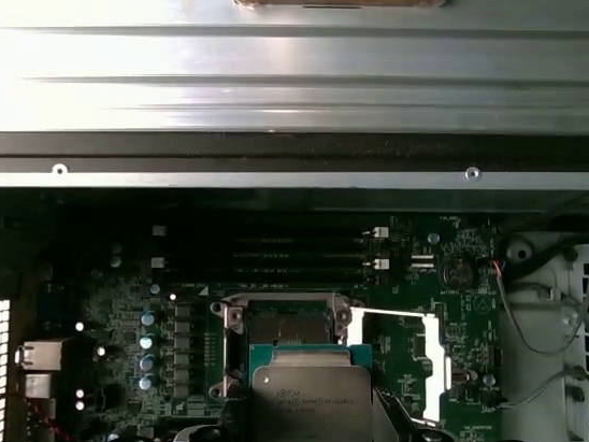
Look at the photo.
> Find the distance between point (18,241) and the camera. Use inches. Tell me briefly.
In camera coordinates, point (18,241) has a depth of 8.3 in.
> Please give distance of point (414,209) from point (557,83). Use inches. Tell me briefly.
The distance of point (414,209) from point (557,83) is about 6.4 in.
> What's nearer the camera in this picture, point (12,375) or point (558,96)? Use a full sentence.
Of point (12,375) and point (558,96), the camera is closer to point (12,375).
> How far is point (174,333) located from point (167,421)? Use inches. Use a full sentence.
Measured in 3D, the distance from point (174,333) to point (167,421) is 2.2 in.
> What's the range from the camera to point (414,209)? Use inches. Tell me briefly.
By my estimate, point (414,209) is 11.2 in from the camera.
